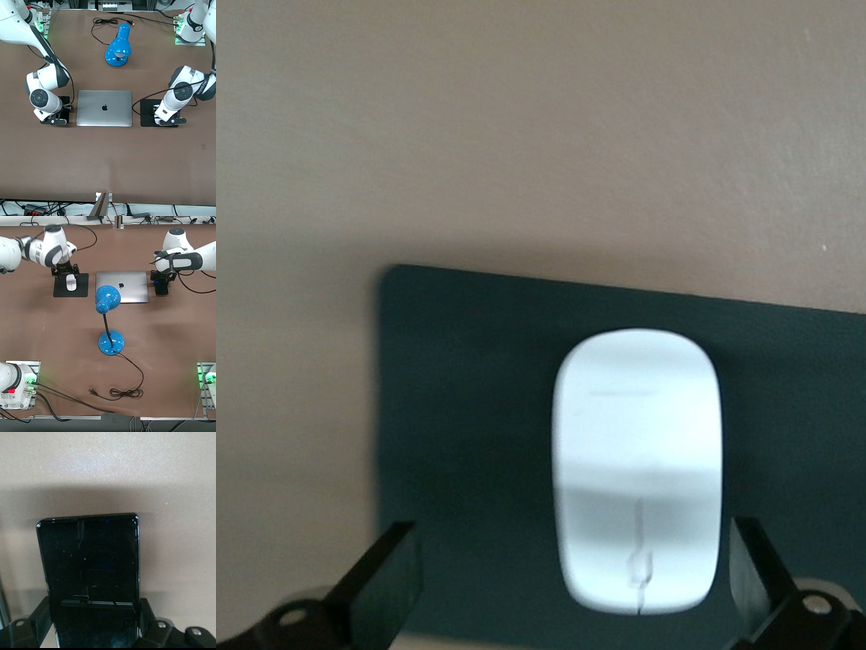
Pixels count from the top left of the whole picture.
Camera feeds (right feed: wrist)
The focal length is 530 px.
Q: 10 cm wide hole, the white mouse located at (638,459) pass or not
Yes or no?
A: yes
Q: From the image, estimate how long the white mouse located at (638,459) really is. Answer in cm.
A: about 11.0 cm
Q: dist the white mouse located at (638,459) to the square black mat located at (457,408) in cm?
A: about 7.4 cm
